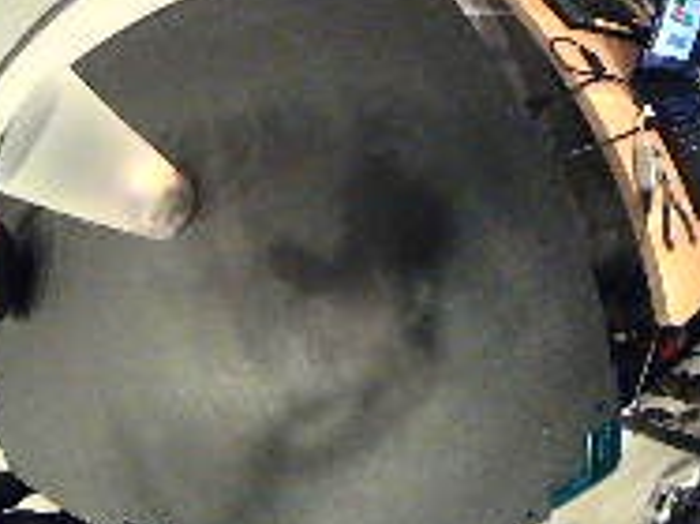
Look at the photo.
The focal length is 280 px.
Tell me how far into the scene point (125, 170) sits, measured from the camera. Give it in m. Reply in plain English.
The distance from the camera to point (125, 170) is 0.165 m.
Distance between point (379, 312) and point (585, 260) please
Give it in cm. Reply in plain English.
In the real scene, point (379, 312) and point (585, 260) are separated by 21.5 cm, point to point.
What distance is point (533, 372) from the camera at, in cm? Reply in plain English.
Point (533, 372) is at a depth of 22.4 cm.
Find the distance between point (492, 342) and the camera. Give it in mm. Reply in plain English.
In this image, the depth of point (492, 342) is roughly 231 mm.
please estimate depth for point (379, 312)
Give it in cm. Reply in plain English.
The distance from the camera to point (379, 312) is 24.0 cm.
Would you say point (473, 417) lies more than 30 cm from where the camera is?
no
